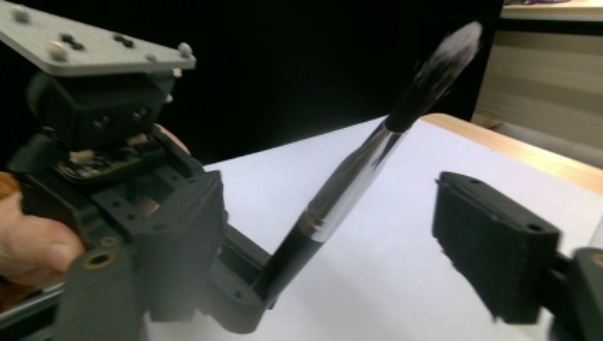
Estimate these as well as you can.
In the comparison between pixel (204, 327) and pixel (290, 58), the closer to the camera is pixel (204, 327).
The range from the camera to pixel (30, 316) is 60 mm.
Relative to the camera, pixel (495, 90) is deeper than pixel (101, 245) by 1319 mm.
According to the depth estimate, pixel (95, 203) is 133 mm from the camera.
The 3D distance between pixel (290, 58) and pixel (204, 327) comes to 702 mm.
